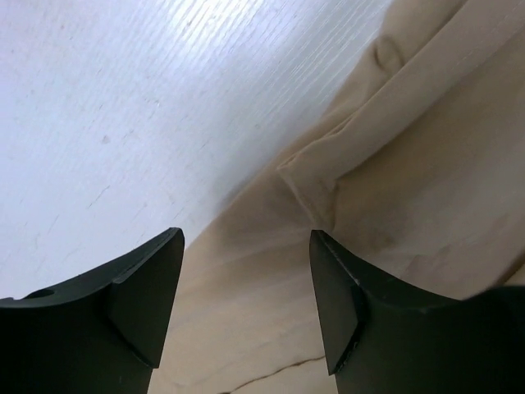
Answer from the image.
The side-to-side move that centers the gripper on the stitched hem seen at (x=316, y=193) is 0.033 metres to the right.
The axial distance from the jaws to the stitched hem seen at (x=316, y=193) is 0.016 metres.
